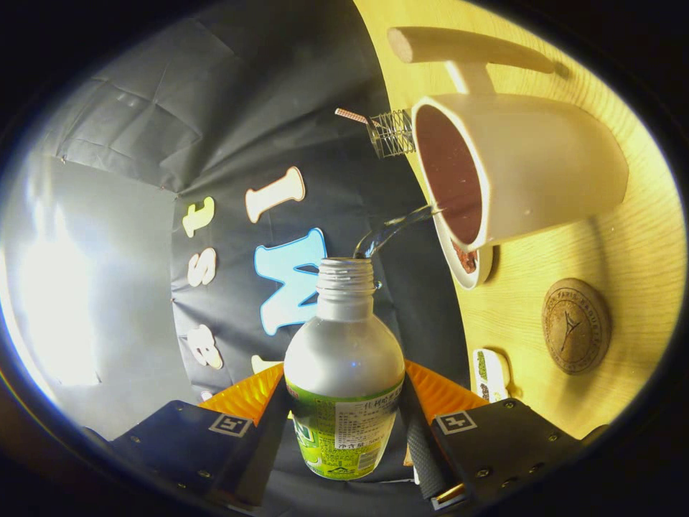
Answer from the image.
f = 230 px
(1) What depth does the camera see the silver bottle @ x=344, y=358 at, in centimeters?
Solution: 9.3 cm.
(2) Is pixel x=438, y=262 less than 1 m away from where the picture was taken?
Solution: Yes.
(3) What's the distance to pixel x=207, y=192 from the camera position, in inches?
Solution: 41.2 in.
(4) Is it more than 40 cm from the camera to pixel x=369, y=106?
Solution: Yes.
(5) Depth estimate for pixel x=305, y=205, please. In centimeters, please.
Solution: 78.0 cm.
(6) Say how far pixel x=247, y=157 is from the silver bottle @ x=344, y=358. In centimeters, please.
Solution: 113.9 cm.
